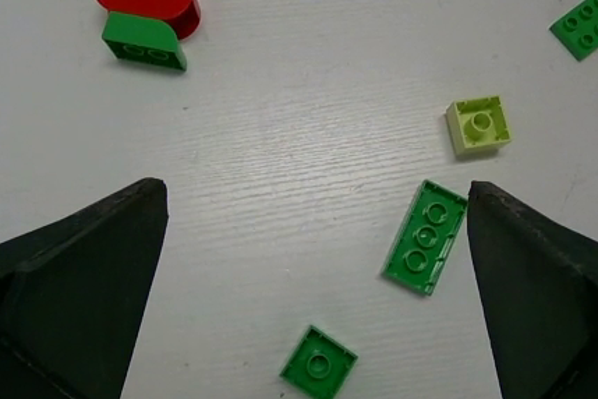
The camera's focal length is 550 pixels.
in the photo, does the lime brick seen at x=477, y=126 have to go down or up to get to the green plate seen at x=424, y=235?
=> down
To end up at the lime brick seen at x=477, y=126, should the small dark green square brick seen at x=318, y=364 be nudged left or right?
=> right
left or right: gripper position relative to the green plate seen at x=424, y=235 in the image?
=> left
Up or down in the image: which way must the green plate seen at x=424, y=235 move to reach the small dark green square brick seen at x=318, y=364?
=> down
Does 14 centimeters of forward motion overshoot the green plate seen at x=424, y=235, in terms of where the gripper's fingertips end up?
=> yep
